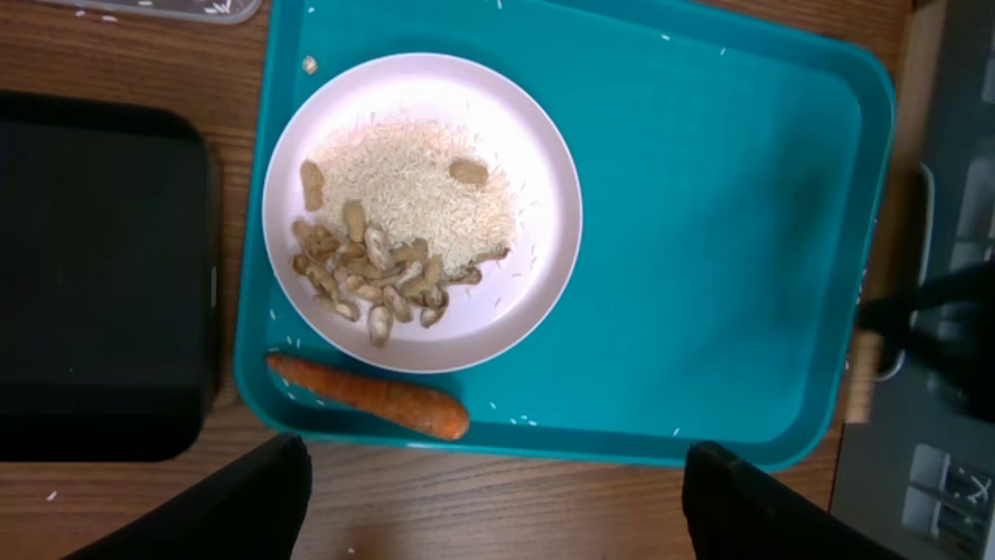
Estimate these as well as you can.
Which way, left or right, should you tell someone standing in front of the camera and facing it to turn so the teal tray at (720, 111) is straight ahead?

left

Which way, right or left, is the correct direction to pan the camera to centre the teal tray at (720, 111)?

right

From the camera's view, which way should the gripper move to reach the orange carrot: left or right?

left

